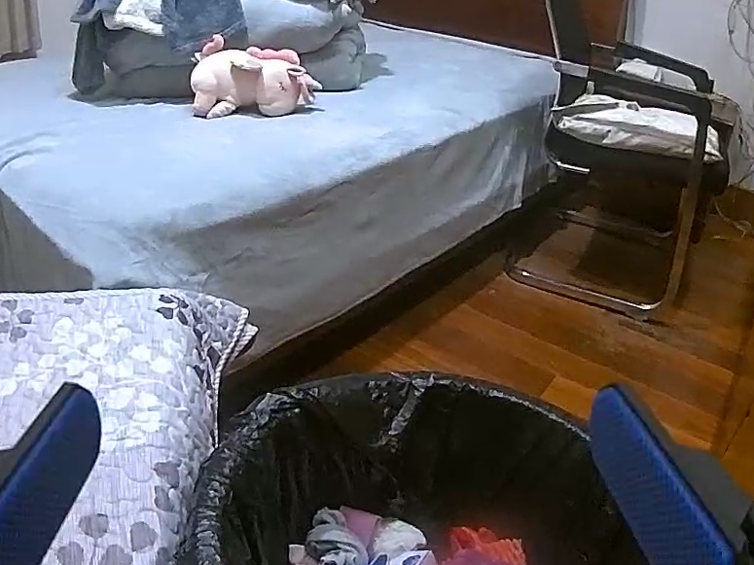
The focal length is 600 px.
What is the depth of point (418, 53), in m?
2.079
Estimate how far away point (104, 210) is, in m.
0.904
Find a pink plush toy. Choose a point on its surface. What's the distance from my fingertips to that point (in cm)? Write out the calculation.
Where the fingertips would meet: pixel (351, 389), depth ~ 12.9 cm
Pink plush toy: pixel (269, 81), depth ~ 137.0 cm
Forward = object depth - fingertip depth = 137.0 - 12.9 = 124.1 cm
Right of the fingertips ~ -18.2 cm
Down from the fingertips ~ -37.6 cm
Distance = sqrt(forward**2 + right**2 + down**2) = sqrt(124.1**2 + (-18.2)**2 + (-37.6)**2) = 130.9 cm
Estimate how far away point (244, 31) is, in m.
1.504
